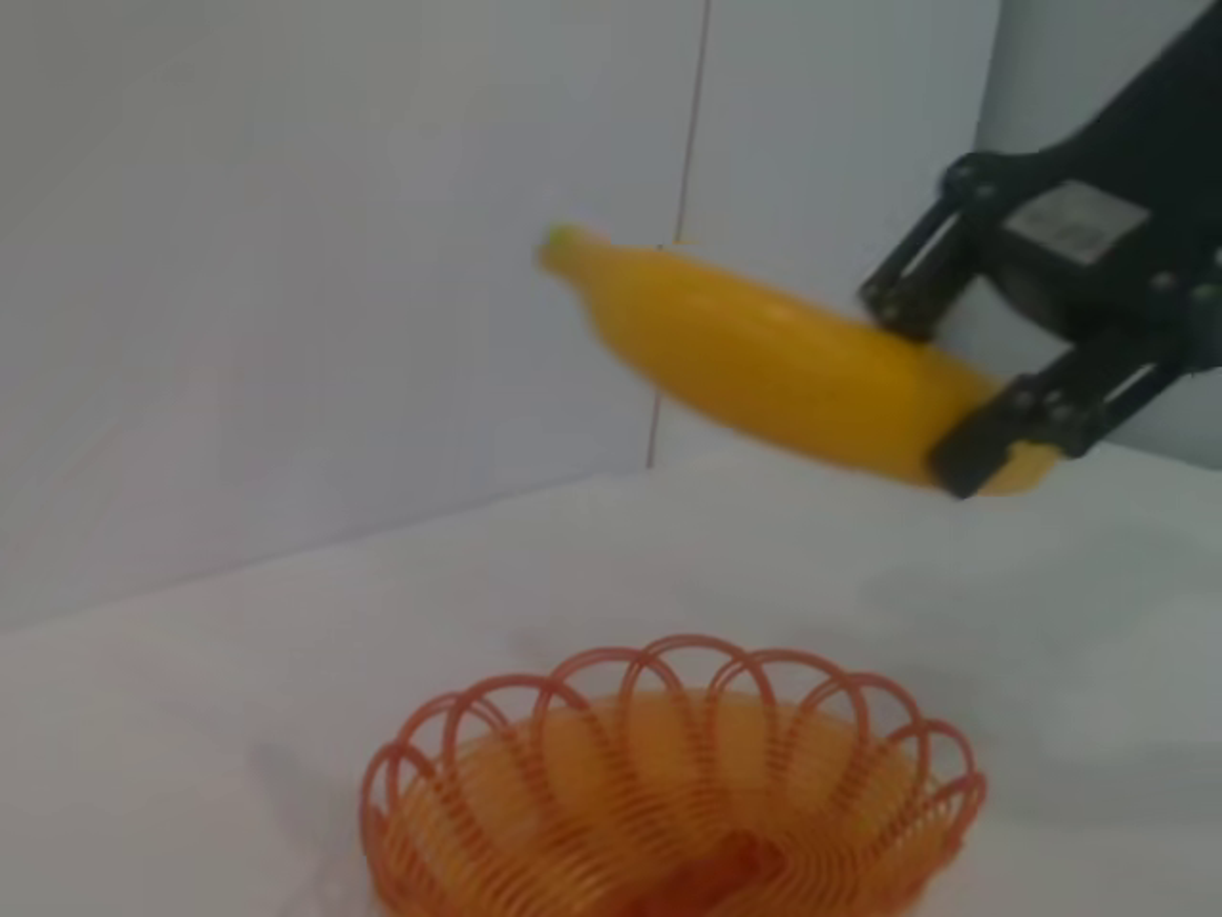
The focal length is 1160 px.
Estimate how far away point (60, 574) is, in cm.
45.0
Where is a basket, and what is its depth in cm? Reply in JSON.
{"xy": [722, 797], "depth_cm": 34.8}
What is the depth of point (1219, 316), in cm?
27.7
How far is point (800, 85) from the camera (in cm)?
71.5
